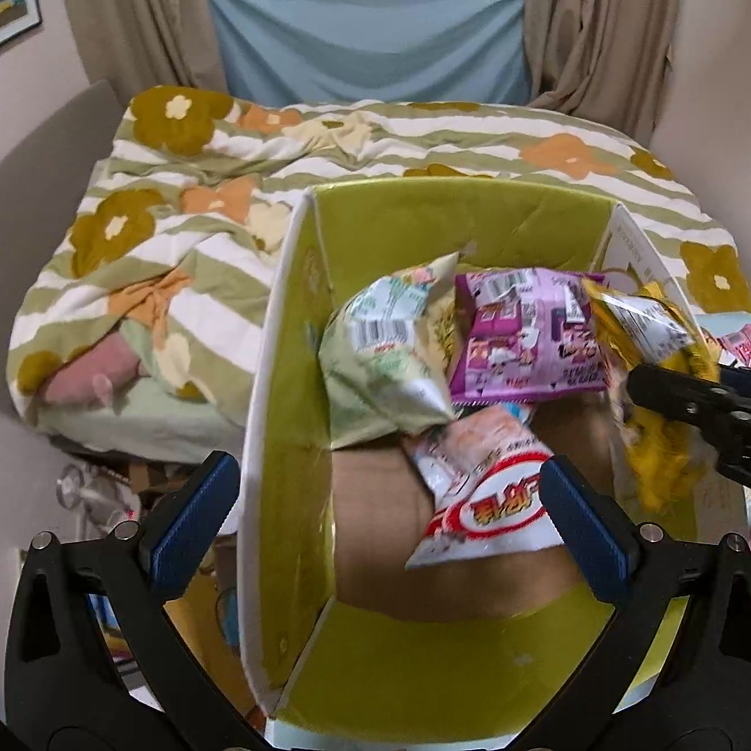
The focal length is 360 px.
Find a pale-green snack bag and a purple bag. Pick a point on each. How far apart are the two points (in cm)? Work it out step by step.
Pale-green snack bag: at (387, 345), depth ≈ 19.9 cm
Purple bag: at (531, 348), depth ≈ 21.3 cm
Difference across the image ≈ 9.1 cm
Depth difference = 21.3 − 19.9 = 1.4 cm
Total distance = √(difference across the image² + depth difference²) = √(9.1² + 1.4²) = 9.2 cm
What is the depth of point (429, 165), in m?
0.745
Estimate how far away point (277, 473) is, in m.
0.147
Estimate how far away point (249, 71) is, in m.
0.962
